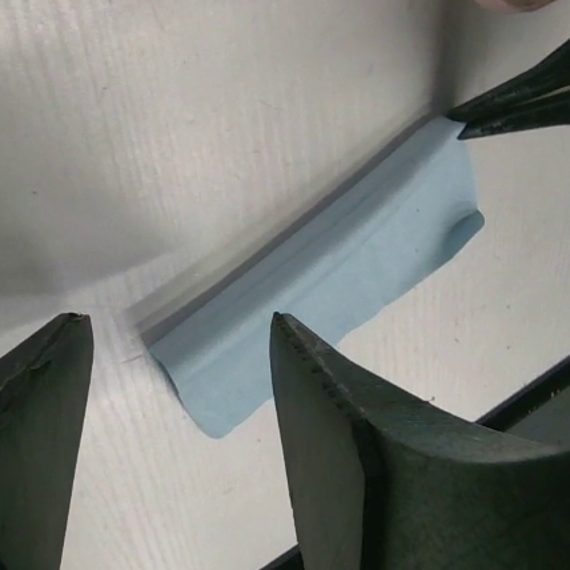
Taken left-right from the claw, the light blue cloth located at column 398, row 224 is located 7.5 centimeters to the right.
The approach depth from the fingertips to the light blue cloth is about 6.8 centimeters.
